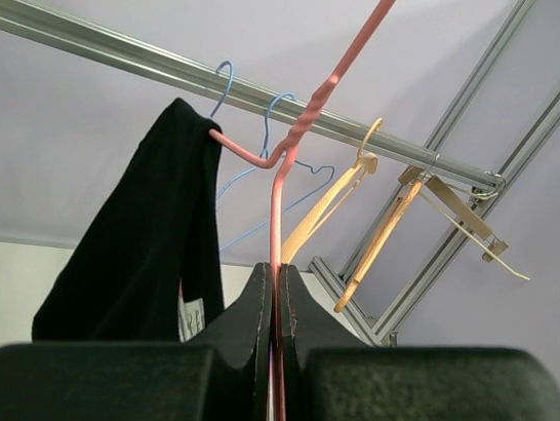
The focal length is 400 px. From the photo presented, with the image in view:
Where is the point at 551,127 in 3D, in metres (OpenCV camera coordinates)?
(0.520, -0.158, 0.757)

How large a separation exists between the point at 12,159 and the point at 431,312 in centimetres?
98.1

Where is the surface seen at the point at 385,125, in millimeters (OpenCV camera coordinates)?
(269, -217, 1024)

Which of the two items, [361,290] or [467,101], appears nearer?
[467,101]

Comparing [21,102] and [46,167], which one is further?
[46,167]

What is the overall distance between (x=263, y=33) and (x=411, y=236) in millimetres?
640

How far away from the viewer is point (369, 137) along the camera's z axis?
581mm

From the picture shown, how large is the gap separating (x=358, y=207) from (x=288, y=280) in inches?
42.20

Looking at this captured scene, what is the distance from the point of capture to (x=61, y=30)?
379 millimetres

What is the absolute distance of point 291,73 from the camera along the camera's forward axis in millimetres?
840

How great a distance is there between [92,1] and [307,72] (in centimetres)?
41.8

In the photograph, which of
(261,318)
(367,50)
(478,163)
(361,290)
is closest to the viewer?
(261,318)

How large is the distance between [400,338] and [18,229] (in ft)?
3.069

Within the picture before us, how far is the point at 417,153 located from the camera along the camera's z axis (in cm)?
65.3

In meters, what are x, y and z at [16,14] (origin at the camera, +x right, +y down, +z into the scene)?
(-0.235, -0.175, 0.359)

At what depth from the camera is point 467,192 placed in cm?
80.1

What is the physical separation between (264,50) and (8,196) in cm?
56.8

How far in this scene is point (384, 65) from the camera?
0.915 metres

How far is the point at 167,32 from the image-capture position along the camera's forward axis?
0.705m

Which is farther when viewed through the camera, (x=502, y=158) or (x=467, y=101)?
(x=467, y=101)

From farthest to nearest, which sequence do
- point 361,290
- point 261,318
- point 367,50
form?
point 361,290
point 367,50
point 261,318

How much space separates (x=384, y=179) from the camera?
1.138 metres

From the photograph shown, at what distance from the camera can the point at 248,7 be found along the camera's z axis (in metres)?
0.732
